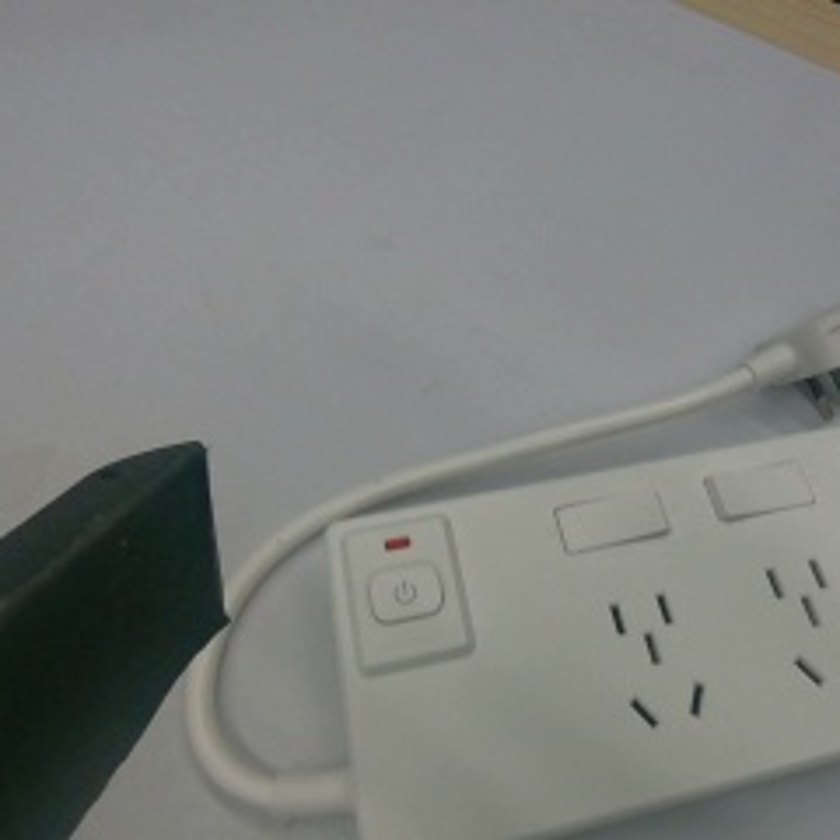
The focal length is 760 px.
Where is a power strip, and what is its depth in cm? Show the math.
Location: (645, 635)
Opposite edges: (662, 463), (724, 790)
Apparent size = sqrt((724 - 662)**2 + (790 - 463)**2) = 333 px
Physical size ~ 8.4 cm
Depth = focal length * physical size / apparent size = 760 * 8.4 / 333 = 19.2 cm
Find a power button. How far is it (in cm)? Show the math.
Location: (407, 586)
Opposite edges: (373, 600), (438, 584)
Apparent size = sqrt((438 - 373)**2 + (600 - 584)**2) = 67 px
Physical size ~ 1.7 cm
Depth = focal length * physical size / apparent size = 760 * 1.7 / 67 = 19.3 cm
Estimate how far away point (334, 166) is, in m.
0.309
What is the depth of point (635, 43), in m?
0.361
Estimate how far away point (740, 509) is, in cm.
21.0
